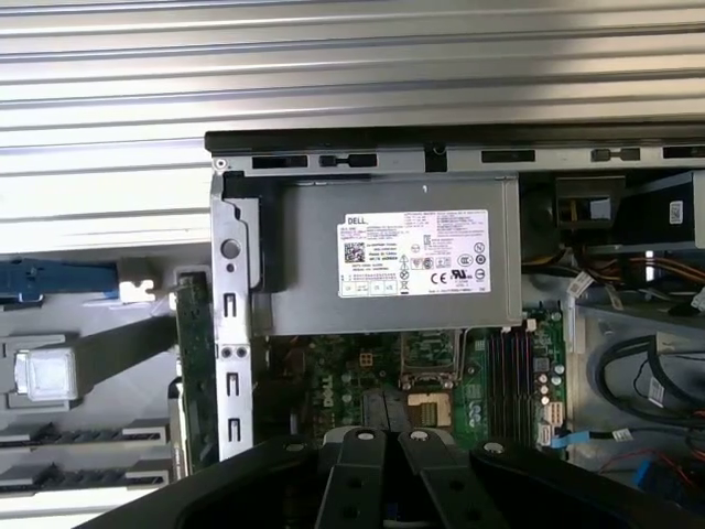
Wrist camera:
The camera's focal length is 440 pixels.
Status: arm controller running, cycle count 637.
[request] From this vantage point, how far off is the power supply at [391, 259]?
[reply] ~223 millimetres
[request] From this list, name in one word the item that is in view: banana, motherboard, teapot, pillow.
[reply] Motherboard
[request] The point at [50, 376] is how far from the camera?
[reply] ~233 millimetres
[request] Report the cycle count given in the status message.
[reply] The cycle count is 637.
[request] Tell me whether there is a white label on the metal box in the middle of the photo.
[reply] Yes, a white label is stuck on the metal box.
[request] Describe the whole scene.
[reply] An open computer case is seen from above, with a grey metal power supply near the middle and a green circuit board partly visible below it. Cables run along the right side, and ribbed silvery metal fills the top of the view. Black gripper parts reach in from the bottom edge.
